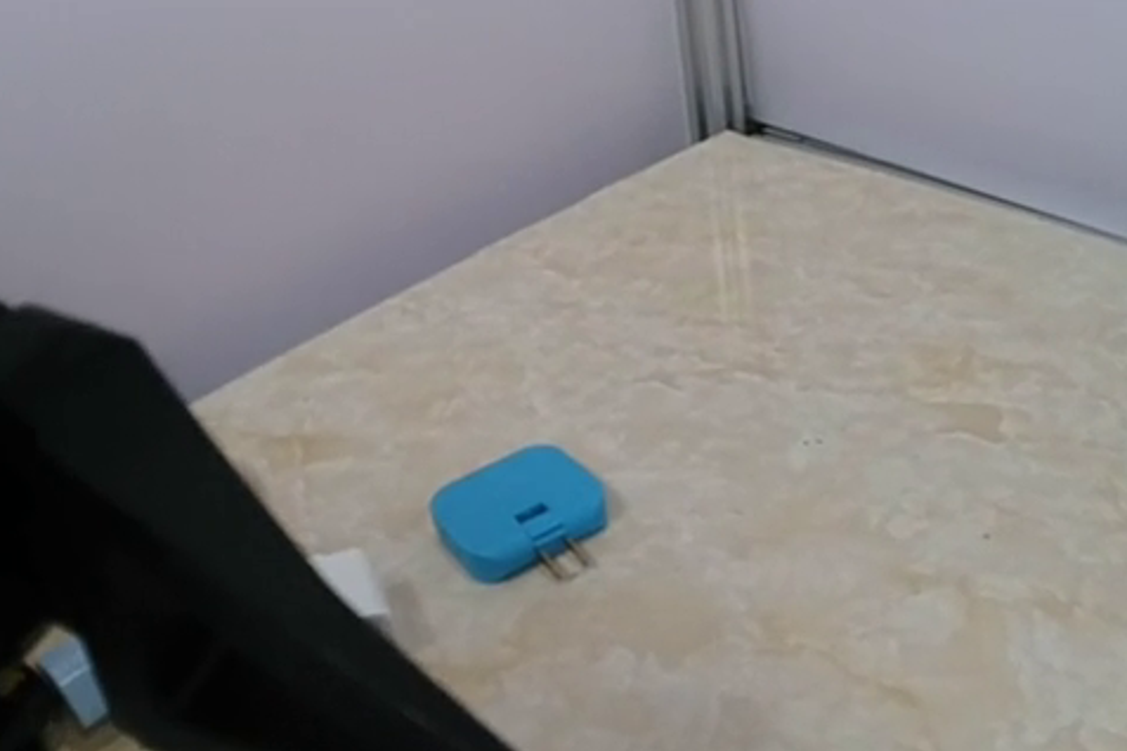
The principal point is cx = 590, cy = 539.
Report the vector from the camera to the flat blue plug as three numbers in inches, with axes x right, y forward, z up.
(-1.1, 19.4, 0.5)
